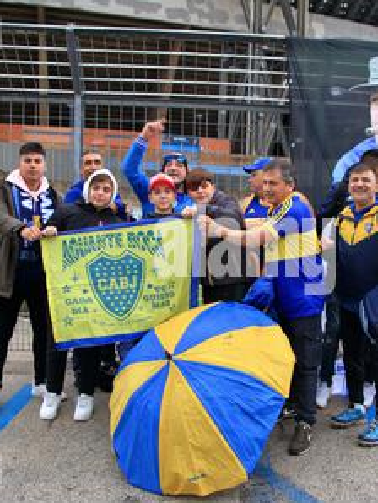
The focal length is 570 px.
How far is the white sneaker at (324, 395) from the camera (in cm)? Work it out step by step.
Edge pixels: (326, 382), (320, 408)
Physical size across the view ≈ 21.7 cm
Size in the image = √((326 − 320)² + (408 − 382)²) = 27 px
Distance from the camera = focal length × physical size / size in the image = 570 × 21.7 / 27 = 458.1 cm
